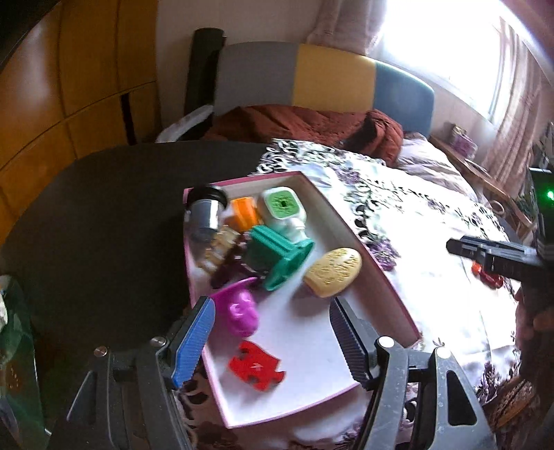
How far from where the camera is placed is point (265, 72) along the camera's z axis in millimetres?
744

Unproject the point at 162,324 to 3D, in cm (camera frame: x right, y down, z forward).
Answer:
(-11.1, 8.4, 18.4)

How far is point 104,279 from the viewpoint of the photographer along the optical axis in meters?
0.209

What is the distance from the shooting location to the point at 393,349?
6.6 centimetres

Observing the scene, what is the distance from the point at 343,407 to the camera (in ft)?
0.455

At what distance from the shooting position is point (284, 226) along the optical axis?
0.239 metres

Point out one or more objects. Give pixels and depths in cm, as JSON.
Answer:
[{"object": "pink-rimmed white box", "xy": [374, 263], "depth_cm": 21.4}, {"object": "green stand", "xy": [277, 258], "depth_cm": 20.7}, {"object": "rust blanket", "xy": [312, 125], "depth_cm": 70.4}, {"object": "dark round table", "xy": [104, 215], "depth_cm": 28.8}]

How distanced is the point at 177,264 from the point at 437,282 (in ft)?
1.164

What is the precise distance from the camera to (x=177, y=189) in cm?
33.6

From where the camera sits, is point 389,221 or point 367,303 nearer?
point 367,303

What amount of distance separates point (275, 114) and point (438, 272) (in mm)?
739

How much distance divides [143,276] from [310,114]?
82.1cm

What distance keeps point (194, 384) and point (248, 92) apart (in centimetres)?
104.7

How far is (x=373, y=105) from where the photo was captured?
30.13 inches

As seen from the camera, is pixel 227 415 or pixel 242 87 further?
pixel 242 87

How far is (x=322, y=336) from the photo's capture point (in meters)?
0.185

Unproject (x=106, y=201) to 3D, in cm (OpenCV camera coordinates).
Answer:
(-31.8, -7.8, 31.4)

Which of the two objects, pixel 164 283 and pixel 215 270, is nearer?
pixel 215 270
